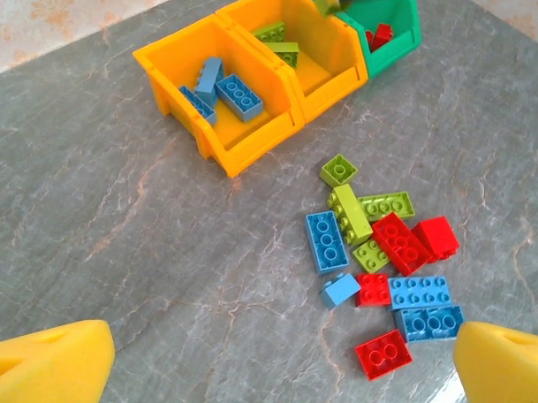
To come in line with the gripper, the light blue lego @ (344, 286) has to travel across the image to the left.
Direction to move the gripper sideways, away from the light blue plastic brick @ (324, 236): left.
